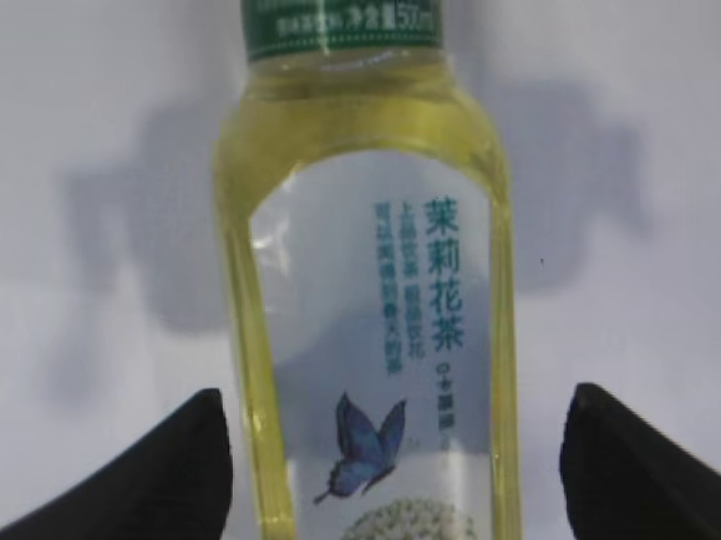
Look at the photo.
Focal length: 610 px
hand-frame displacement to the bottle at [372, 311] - 0.004 metres to the left; 0.022 metres up; 0.002 metres back
